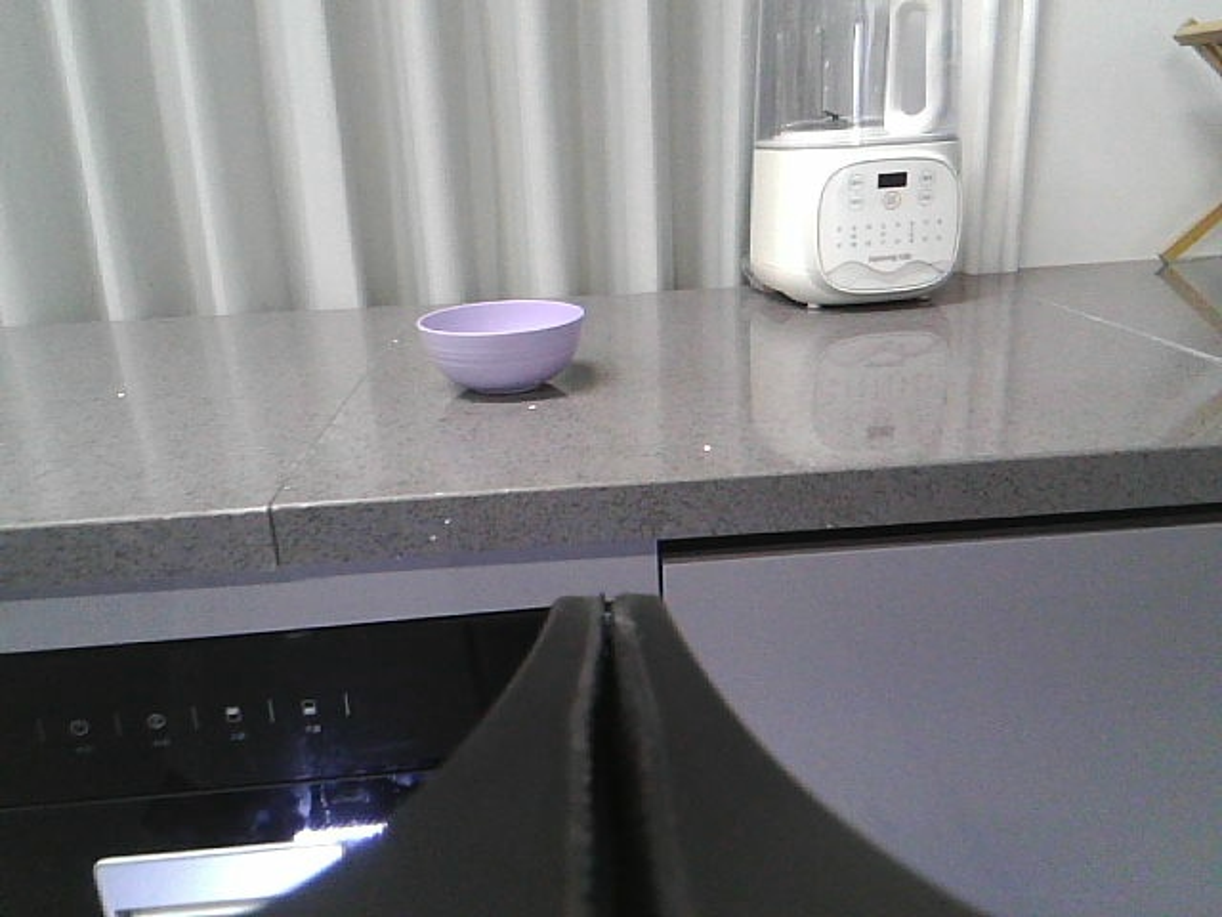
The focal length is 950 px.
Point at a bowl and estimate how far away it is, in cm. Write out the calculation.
Pixel: (506, 344)
Edge pixels: (424, 346), (575, 346)
Span in pixels = 575 - 424 = 151 px
Physical span ≈ 11.5 cm
Distance = focal length · physical span / span in pixels = 950 · 11.5 / 151 = 72.4 cm
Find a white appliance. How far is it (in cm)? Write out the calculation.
Pixel: (854, 163)
Edge pixels: (755, 152), (957, 152)
Span in pixels = 957 - 755 = 202 px
Physical span ≈ 20.4 cm
Distance = focal length · physical span / span in pixels = 950 · 20.4 / 202 = 95.9 cm
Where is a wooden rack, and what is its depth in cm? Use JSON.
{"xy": [1203, 37], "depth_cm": 103.4}
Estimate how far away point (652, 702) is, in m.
0.090
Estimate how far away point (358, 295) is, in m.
1.144
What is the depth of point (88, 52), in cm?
105.1
